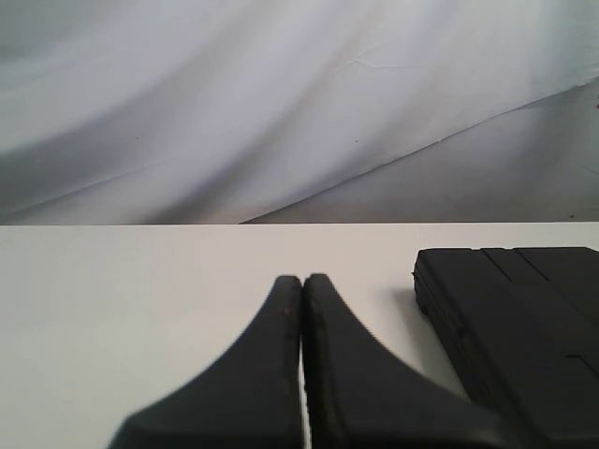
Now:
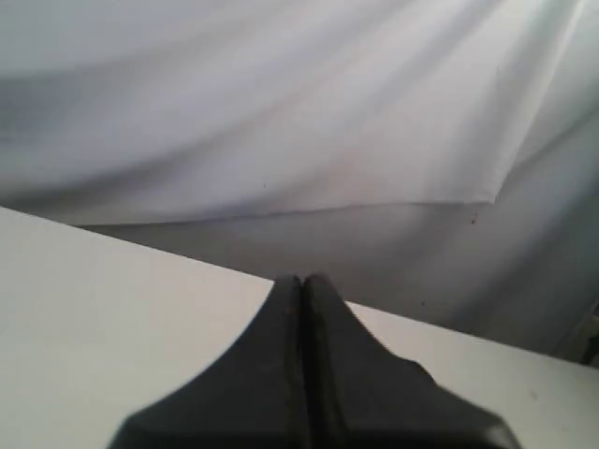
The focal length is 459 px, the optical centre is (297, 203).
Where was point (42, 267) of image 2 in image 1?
[179, 259]
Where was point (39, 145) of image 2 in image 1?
[147, 171]
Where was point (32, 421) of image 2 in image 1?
hidden
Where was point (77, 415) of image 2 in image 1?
hidden
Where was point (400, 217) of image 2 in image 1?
[512, 127]
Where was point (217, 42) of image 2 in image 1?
[266, 15]
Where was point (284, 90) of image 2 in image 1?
[344, 37]
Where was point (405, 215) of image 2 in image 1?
[517, 123]
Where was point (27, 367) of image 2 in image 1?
[192, 334]
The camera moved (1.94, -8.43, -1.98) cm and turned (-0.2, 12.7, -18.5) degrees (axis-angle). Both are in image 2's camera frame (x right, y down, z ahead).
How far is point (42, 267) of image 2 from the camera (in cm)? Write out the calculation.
Match in image 1: (179, 259)
Lens distortion: small
With the camera's turn undone = (179, 259) rotated by (0.2, -12.7, 18.5) degrees = (51, 201)
Parallax in y = 201 - 267 = -66 px
Pixels from centre = 201 - 203 = -2 px
Depth = (focal length * move down - pixels from centre * move ahead) / parallax = (459 * (-8.43) - (-2) * (-1.98)) / (-66) = (-3869.37 - 3.96) / (-66) = -3873.33 / (-66) = 58.7 cm
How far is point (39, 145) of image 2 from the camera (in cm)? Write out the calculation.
Match in image 1: (147, 171)
Lens distortion: small
With the camera's turn undone = (147, 171) rotated by (0.2, -12.7, 18.5) degrees = (46, 98)
Parallax in y = 98 - 145 = -47 px
Pixels from centre = 98 - 203 = -105 px
Depth = (focal length * move down - pixels from centre * move ahead) / parallax = (459 * (-8.43) - (-105) * (-1.98)) / (-47) = (-3869.37 - 207.9) / (-47) = -4077.27 / (-47) = 86.8 cm
